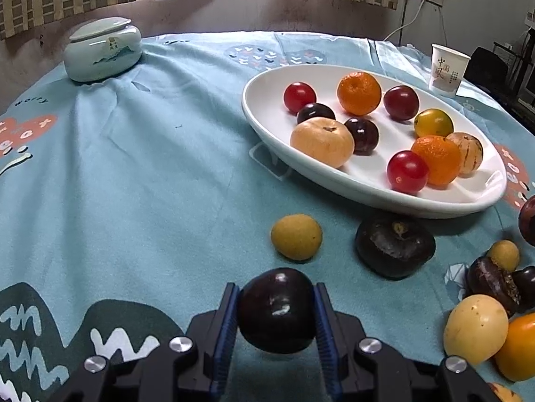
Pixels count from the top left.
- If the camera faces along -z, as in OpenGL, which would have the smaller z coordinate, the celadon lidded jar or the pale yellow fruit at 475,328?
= the celadon lidded jar
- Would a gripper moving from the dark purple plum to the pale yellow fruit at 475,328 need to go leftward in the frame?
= no
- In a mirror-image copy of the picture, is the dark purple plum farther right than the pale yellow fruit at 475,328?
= yes
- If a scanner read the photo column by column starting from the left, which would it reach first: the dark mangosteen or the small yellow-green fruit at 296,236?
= the small yellow-green fruit
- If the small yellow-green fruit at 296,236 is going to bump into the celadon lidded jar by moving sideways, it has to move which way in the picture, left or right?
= left
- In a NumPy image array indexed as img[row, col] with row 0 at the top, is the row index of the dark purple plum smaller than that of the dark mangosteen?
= no
